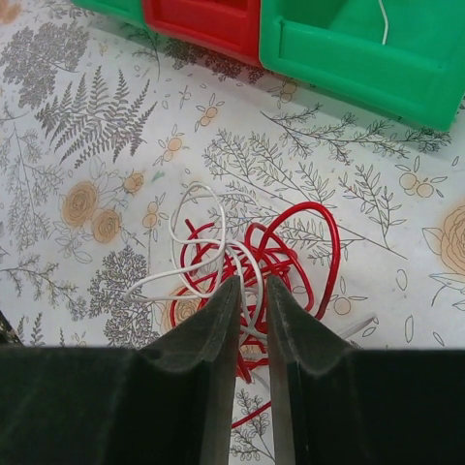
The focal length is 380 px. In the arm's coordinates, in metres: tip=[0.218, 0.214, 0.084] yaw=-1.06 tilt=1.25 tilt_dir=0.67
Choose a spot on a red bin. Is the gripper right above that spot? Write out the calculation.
Red bin: at (224, 26)
Where the gripper would land: (307, 310)
Error right in the picture ≈ -0.032 m
Error up in the picture ≈ 0.175 m
Picture right, in the arm's axes = (cos(yaw), sin(yaw)) = (cos(-1.06), sin(-1.06)) = (0.489, -0.872)
Picture up, in the arm's axes = (-sin(yaw), cos(yaw)) = (0.872, 0.489)
Move = error right × picture right + error up × picture up = -0.032 × (0.489, -0.872) + 0.175 × (0.872, 0.489) = (0.137, 0.113) m
Goal = tip + move = (0.218, 0.214) + (0.137, 0.113) = (0.355, 0.327) m
Length of the move = √(0.137² + 0.113²) = 0.178 m
Lined up (within 0.02 m)? 0.178 ≥ 0.02, so no
